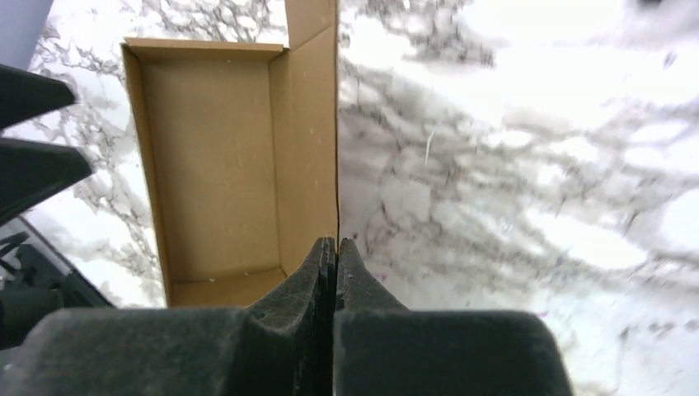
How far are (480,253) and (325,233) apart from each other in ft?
0.46

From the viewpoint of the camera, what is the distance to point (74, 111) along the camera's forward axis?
43.4 centimetres

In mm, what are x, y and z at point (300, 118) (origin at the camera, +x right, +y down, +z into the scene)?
(-28, -45, 199)

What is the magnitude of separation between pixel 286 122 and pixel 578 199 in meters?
0.20

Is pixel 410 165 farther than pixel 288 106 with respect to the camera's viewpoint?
Yes

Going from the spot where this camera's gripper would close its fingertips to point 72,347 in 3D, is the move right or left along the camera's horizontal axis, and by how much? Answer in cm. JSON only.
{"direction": "left", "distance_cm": 1.9}

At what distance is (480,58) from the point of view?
0.878ft

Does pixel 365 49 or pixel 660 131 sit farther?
pixel 365 49

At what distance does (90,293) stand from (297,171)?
1.148 feet

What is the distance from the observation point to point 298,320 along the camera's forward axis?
0.07 meters

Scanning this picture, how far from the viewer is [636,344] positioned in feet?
0.73

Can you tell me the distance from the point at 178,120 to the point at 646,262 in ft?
1.04

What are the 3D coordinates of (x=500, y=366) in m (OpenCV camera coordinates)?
(0.012, 0.014, 0.030)

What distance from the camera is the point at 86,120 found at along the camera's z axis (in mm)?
425

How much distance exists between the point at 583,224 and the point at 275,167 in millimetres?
217

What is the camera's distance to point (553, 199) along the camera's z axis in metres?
0.25

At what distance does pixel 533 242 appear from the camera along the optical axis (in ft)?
0.81

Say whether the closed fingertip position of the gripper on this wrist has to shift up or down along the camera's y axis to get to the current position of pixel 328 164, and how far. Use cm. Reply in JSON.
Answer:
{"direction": "up", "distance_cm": 3.4}

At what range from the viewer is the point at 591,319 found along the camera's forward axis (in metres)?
0.23

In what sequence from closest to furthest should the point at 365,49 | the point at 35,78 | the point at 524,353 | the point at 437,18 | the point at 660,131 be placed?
1. the point at 524,353
2. the point at 35,78
3. the point at 660,131
4. the point at 437,18
5. the point at 365,49

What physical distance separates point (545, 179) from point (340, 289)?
21.3cm

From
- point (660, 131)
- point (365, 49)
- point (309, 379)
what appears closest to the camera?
point (309, 379)

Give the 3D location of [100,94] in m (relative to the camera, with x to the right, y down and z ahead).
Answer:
(-0.298, -0.125, 0.419)

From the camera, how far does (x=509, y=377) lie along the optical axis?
29 mm

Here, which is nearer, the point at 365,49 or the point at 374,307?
the point at 374,307

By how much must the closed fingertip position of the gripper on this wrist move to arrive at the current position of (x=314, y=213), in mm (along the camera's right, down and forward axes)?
(-14, -12, 39)

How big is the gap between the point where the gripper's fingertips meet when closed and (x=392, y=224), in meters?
0.14
